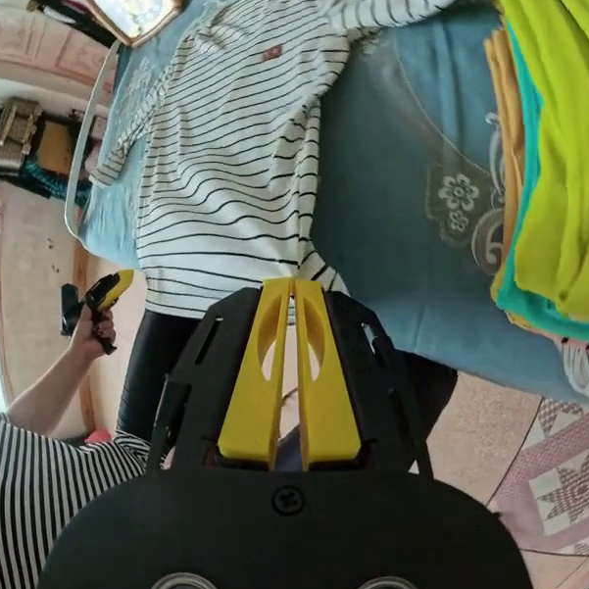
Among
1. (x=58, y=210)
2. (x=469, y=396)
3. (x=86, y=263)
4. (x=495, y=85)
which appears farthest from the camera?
(x=86, y=263)

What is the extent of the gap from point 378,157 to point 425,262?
0.140 m

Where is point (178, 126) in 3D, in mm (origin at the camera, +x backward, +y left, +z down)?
(-537, 269, -389)

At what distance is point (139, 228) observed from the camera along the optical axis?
60.9 centimetres

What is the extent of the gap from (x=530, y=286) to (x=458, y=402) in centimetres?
83.7

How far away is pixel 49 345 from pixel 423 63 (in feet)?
13.585

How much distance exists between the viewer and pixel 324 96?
340mm

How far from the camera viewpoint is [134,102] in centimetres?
73.0

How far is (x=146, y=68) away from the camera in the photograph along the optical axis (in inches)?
27.85

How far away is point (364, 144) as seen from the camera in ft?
1.021

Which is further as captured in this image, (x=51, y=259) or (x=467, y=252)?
(x=51, y=259)

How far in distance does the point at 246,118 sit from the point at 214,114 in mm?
110

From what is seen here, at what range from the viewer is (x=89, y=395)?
10.069 feet

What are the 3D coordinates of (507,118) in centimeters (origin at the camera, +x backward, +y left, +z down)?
(-19.7, -22.0, -17.9)

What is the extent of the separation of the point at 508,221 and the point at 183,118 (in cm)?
65.6

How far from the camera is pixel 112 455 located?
363 mm

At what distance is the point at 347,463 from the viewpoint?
6.1cm

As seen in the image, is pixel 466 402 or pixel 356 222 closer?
pixel 356 222

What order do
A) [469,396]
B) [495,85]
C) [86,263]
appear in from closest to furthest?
[495,85] → [469,396] → [86,263]

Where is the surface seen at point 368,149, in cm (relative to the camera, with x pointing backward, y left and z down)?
(-30.8, -9.4, -18.0)

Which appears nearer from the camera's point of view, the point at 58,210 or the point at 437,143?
the point at 437,143

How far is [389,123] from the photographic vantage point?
291mm

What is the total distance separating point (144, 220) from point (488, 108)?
686 mm
